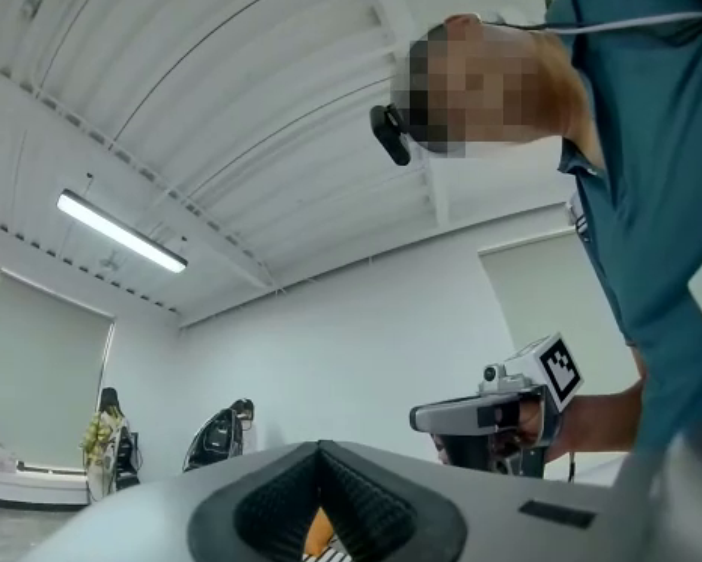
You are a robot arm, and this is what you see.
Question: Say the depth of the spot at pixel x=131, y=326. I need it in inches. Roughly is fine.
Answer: 87 in

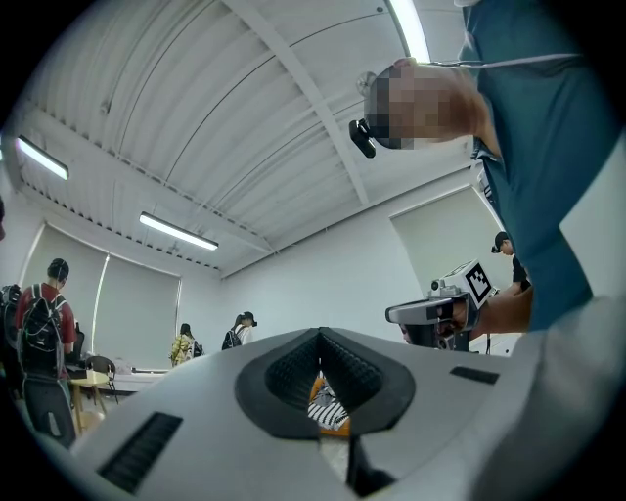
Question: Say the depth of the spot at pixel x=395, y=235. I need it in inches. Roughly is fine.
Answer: 72 in

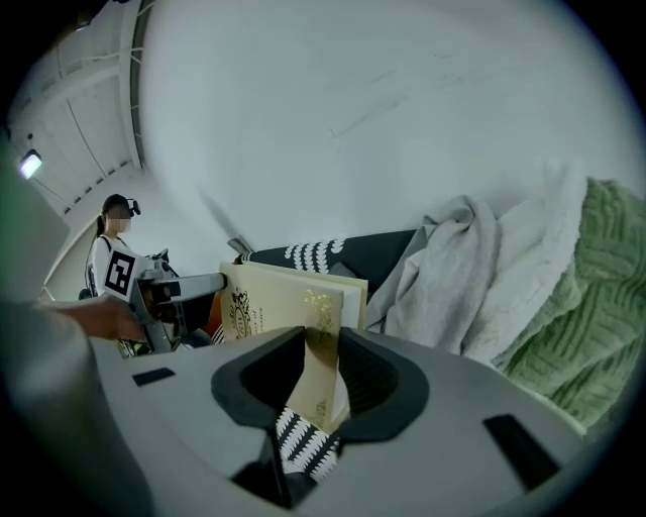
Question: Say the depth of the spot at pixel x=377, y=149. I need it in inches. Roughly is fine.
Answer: 11 in

